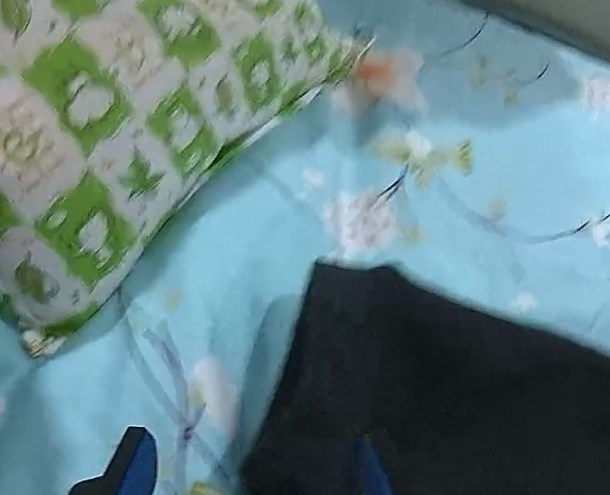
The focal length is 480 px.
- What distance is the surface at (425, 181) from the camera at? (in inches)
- The surface at (425, 181) lies at roughly 11.7 inches from the camera.
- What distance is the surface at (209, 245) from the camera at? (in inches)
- The surface at (209, 245) lies at roughly 9.4 inches from the camera.
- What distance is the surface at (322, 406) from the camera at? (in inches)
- The surface at (322, 406) lies at roughly 7.2 inches from the camera.
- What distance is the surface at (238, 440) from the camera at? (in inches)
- The surface at (238, 440) lies at roughly 7.1 inches from the camera.
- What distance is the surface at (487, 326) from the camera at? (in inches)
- The surface at (487, 326) lies at roughly 8.6 inches from the camera.
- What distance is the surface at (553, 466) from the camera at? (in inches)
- The surface at (553, 466) lies at roughly 7.5 inches from the camera.
